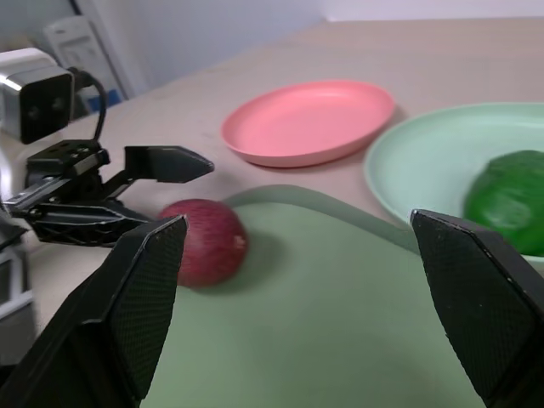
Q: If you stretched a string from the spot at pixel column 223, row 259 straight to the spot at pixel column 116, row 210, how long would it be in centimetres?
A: 7.0 cm
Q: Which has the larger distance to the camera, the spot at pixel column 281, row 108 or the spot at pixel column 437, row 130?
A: the spot at pixel column 281, row 108
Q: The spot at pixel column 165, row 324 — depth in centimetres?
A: 8.2 cm
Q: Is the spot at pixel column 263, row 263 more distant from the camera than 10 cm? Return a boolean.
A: true
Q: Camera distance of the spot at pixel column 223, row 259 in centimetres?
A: 21.4 cm
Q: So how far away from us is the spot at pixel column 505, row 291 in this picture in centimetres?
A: 6.3 cm
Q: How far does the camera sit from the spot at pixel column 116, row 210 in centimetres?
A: 19.5 cm
